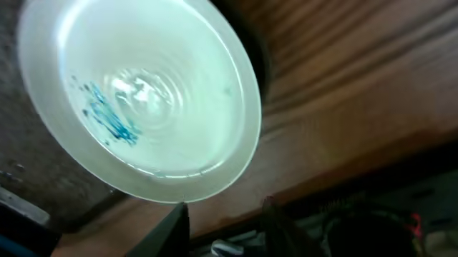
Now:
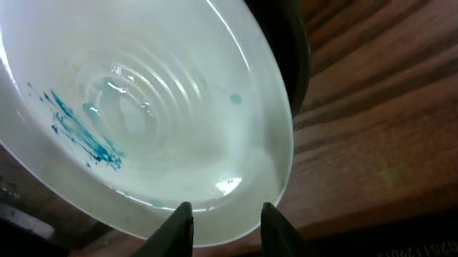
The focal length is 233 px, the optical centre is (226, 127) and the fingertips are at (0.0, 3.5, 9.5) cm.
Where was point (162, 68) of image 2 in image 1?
[180, 70]
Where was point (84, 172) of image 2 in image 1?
[102, 149]
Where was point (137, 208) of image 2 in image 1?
[144, 178]
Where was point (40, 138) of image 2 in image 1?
[71, 120]
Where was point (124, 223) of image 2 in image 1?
[135, 190]
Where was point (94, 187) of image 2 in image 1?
[110, 161]
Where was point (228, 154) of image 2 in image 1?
[219, 132]
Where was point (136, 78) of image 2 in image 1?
[160, 76]
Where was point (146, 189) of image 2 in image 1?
[153, 163]
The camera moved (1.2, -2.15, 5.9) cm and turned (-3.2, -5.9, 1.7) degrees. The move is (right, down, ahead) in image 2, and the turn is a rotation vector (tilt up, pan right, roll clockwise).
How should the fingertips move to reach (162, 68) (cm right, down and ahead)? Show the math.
Same point in image 1: (180, 70)
Lens distortion: small
With the camera's turn undone = (180, 70) rotated by (3.2, 5.9, -1.7) degrees = (202, 58)
Parallax in x = 202 - 162 = 40 px
Pixels from centre = 202 - 226 = -24 px
Depth = (focal length * move right - pixels from centre * move ahead) / parallax = (233 * 1.2 - (-24) * 5.9) / 40 = (279.6 - (-141.6)) / 40 = 421.2 / 40 = 10.5 cm
Right of the camera = (x - centre x) * depth / focal length = (162 - 226) * 10.5 / 233 = -2.9 cm
Down from the camera = (y - centre y) * depth / focal length = (68 - 127) * 10.5 / 233 = -2.7 cm
Offset = (right, down, depth) - fingertips = (-2.9, -2.7, 10.5) - (0.0, 3.5, 9.5) = (-2.9, -6.2, 1.0) cm
Is that point where the fingertips would close? no
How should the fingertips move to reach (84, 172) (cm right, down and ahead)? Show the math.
Same point in image 1: (102, 149)
Lens distortion: small
With the camera's turn undone = (102, 149) rotated by (3.2, 5.9, -1.7) degrees = (132, 138)
Parallax in x = 132 - 84 = 48 px
Pixels from centre = 132 - 226 = -94 px
Depth = (focal length * move right - pixels from centre * move ahead) / parallax = (233 * 1.2 - (-94) * 5.9) / 48 = (279.6 - (-554.6)) / 48 = 834.2 / 48 = 17.4 cm
Right of the camera ~ -10.8 cm
Down from the camera ~ 3.4 cm
Offset = (right, down, depth) - fingertips = (-10.8, 3.4, 17.4) - (0.0, 3.5, 9.5) = (-10.8, -0.1, 7.9) cm
Is that point where the fingertips would close? no
